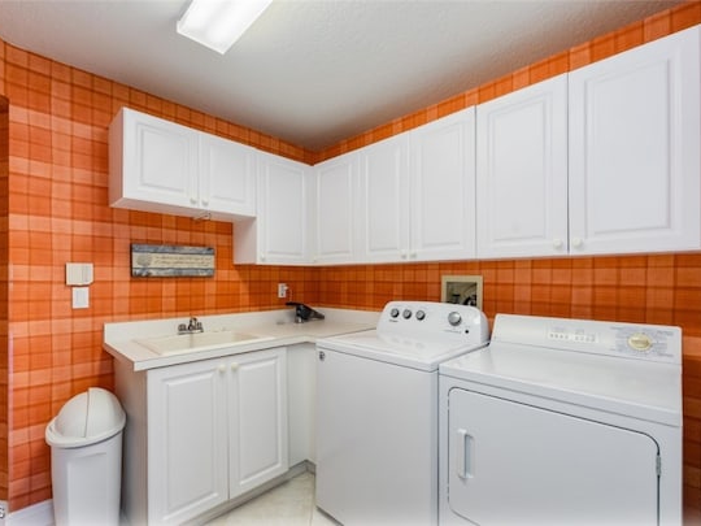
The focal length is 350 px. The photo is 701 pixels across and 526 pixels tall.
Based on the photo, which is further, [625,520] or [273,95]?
[273,95]

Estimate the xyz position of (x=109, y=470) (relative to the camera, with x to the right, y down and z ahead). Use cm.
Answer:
(-110, 94, 154)

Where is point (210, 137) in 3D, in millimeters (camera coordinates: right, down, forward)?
(-808, -727, 1982)

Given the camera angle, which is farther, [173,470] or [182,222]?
[182,222]

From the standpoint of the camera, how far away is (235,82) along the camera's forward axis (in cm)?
191

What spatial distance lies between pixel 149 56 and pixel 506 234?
1894mm

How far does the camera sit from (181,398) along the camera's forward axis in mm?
1588

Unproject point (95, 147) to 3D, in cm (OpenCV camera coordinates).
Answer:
(-138, -63, 183)

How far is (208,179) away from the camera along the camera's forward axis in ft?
6.46

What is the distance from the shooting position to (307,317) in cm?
273

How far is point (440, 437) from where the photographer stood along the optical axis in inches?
55.1

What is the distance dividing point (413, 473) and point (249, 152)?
1.94 m

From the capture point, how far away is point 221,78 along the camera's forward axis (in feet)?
6.14

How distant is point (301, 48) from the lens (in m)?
1.63

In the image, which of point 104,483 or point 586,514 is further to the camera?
point 104,483

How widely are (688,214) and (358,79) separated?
5.01 feet

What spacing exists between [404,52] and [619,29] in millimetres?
924

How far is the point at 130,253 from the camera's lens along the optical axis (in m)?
1.94

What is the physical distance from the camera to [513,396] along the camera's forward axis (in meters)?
1.23

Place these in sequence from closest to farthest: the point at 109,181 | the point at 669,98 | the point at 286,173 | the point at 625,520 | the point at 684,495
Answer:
1. the point at 625,520
2. the point at 669,98
3. the point at 684,495
4. the point at 109,181
5. the point at 286,173

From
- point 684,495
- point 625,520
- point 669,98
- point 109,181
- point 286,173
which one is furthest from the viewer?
point 286,173

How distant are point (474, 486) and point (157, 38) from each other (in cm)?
228

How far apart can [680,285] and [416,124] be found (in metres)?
1.56
